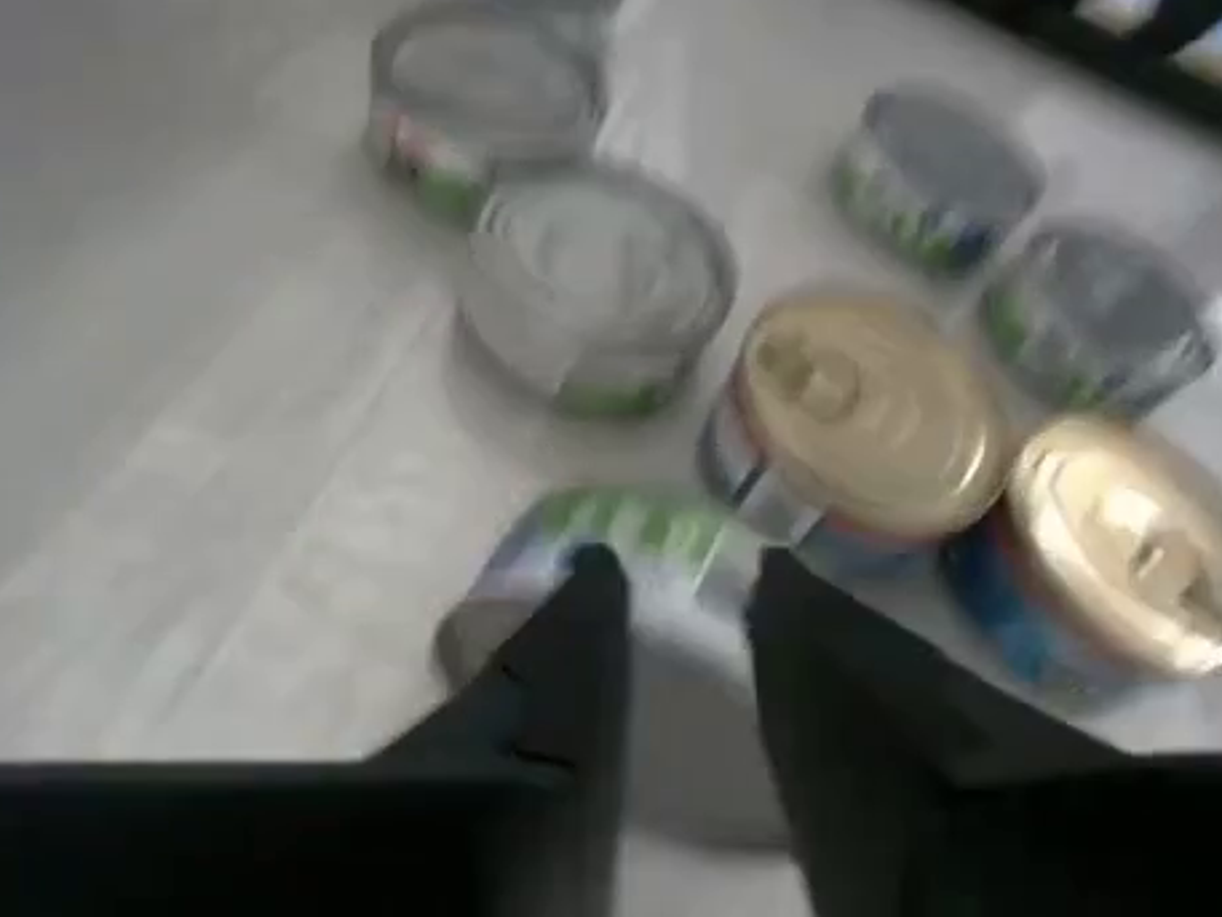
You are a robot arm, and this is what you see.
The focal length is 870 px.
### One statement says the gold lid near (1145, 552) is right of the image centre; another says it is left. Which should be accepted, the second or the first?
The first.

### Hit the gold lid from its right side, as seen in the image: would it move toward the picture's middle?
Yes.

